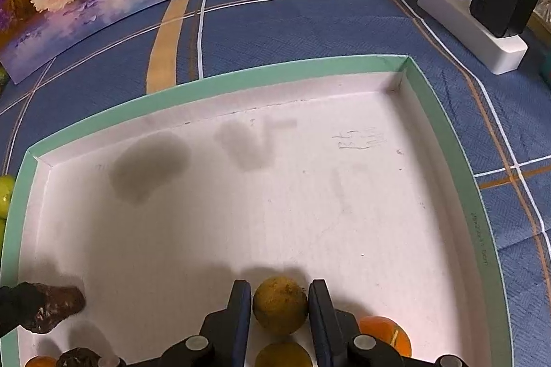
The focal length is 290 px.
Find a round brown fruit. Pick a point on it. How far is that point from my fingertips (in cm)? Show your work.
Where the fingertips would meet: at (279, 293), depth ≈ 12.9 cm
Round brown fruit: at (279, 306), depth ≈ 11.5 cm
Ahead = object depth − fingertip depth = 11.5 − 12.9 = -1.4 cm
Right of the fingertips ≈ 0.0 cm
Down from the fingertips ≈ 0.1 cm
Straight-line distance = √(ahead² + right² + down²) = √((-1.4)² + 0.0² + 0.1²) = 1.4 cm
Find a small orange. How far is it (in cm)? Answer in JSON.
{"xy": [381, 327], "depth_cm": 10.1}
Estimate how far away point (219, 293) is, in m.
0.138
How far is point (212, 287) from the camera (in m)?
0.140
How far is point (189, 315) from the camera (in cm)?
13.6
